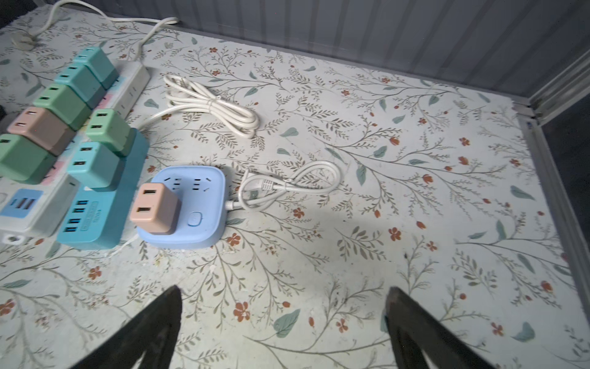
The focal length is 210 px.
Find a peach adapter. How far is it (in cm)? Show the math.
Pixel: (154, 208)
Edges: (149, 232), (163, 184)
Span in pixels = √((163 - 149)² + (232 - 184)²) = 50 px
Real span ≈ 4.9 cm
Distance from the camera = focal length · real span / span in pixels = 210 · 4.9 / 50 = 20.6 cm
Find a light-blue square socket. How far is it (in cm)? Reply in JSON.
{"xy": [204, 230], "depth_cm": 24.0}
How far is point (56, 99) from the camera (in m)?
0.272
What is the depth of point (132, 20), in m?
0.504
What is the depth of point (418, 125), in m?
0.361
